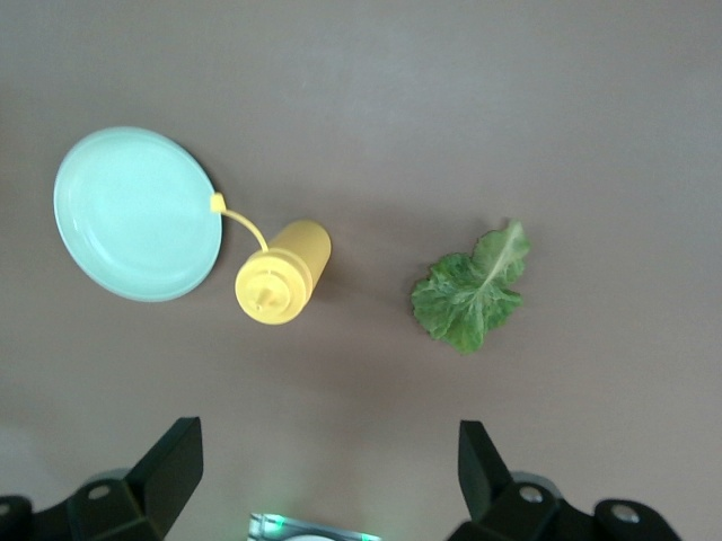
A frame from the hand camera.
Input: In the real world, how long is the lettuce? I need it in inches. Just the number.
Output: 6.3
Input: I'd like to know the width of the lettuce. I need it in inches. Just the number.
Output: 4.1
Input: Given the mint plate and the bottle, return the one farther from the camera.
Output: mint plate
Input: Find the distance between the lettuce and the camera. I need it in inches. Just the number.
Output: 20.1
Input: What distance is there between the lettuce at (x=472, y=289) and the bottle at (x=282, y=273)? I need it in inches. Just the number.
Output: 9.6
